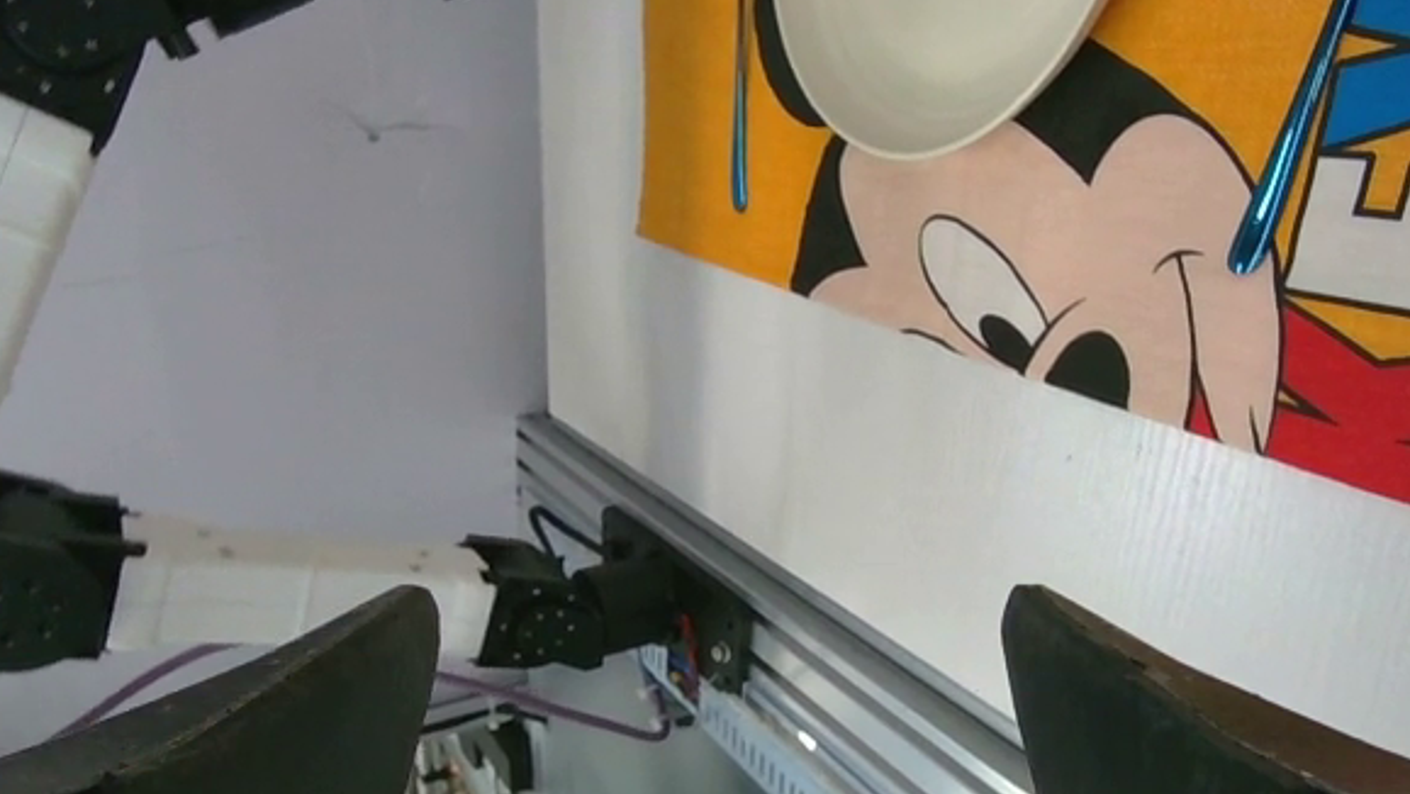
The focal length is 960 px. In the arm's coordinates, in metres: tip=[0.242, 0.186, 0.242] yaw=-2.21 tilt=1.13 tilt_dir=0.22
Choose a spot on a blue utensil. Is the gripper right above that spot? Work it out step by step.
Blue utensil: pixel (1255, 237)
Going straight down, the gripper lands at: (1395, 442)
Gap right in the picture ≈ -0.048 m
Gap up in the picture ≈ 0.056 m
Picture right, in the arm's axes = (cos(yaw), sin(yaw)) = (cos(-2.21), sin(-2.21)) = (-0.597, -0.803)
Picture up, in the arm's axes = (-sin(yaw), cos(yaw)) = (0.803, -0.597)
Move = gap right · picture right + gap up · picture up = -0.048 · (-0.597, -0.803) + 0.056 · (0.803, -0.597) = (0.074, 0.005) m
Goal = tip + move = (0.242, 0.186) + (0.074, 0.005) = (0.316, 0.191) m
Length of the move = √(0.074² + 0.005²) = 0.074 m
Lined up (within 0.02 m)? 0.074 ≥ 0.02, so no
